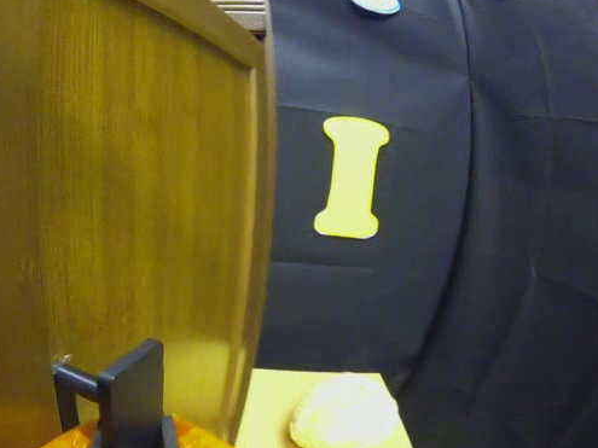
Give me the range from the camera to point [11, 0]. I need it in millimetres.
76 mm.

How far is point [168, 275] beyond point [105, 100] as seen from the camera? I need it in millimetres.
56 mm.

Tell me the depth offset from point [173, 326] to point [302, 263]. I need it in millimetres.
619 mm.

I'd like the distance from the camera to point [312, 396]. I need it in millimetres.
453 mm.

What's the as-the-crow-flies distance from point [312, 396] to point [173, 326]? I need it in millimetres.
331 mm.

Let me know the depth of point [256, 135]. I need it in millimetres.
273 mm.

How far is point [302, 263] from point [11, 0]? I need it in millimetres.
762 mm.

